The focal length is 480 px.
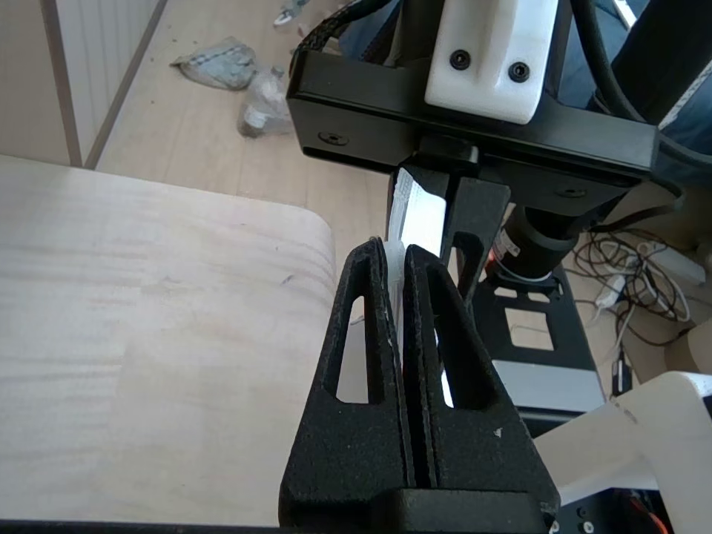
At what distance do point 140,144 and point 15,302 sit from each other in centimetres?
114.9

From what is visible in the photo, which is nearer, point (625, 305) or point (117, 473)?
point (117, 473)

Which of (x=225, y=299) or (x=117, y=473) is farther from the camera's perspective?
(x=225, y=299)

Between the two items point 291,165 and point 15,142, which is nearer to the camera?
point 15,142

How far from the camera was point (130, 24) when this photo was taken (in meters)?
1.35

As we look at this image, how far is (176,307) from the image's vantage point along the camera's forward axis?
11.38 inches

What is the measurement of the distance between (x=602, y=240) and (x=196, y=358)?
1.54 metres

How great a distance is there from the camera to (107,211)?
313 mm

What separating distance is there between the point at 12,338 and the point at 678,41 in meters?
0.47

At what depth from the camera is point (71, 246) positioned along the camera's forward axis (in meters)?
0.29

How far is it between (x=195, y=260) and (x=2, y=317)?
4.24 inches

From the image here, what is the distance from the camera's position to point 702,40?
34.3 centimetres

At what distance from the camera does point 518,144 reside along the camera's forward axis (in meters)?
0.16

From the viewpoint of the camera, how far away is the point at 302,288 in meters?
0.32

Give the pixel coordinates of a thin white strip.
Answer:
(397,275)

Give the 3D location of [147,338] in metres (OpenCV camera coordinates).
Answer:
(-0.120, 0.041, 0.275)

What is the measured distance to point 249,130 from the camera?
139.7 centimetres

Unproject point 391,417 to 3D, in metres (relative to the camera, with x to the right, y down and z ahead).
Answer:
(0.006, 0.026, 0.083)
